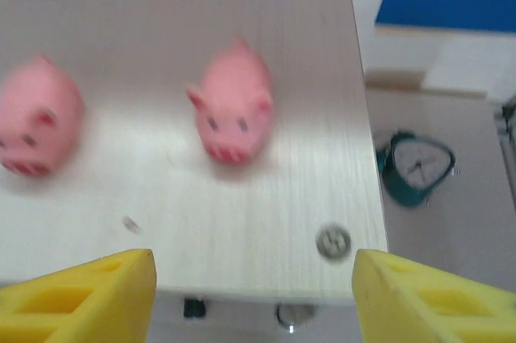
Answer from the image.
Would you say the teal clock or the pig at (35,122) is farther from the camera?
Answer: the teal clock
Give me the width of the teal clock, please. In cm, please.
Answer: 9 cm
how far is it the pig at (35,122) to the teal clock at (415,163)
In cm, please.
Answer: 45 cm
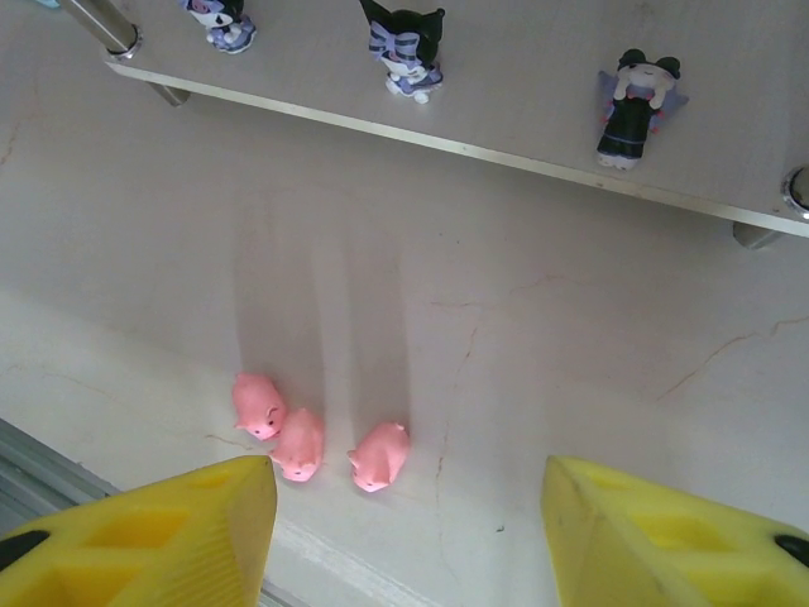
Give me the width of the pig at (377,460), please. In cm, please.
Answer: 3 cm
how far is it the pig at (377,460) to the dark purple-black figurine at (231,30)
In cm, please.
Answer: 29 cm
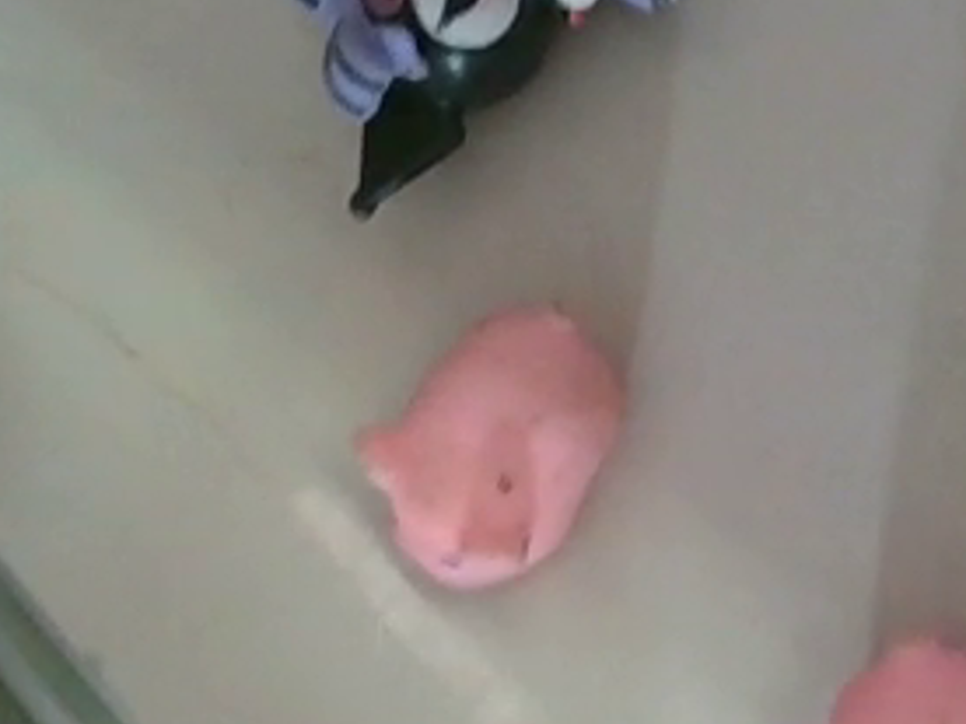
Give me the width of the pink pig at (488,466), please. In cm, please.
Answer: 4 cm
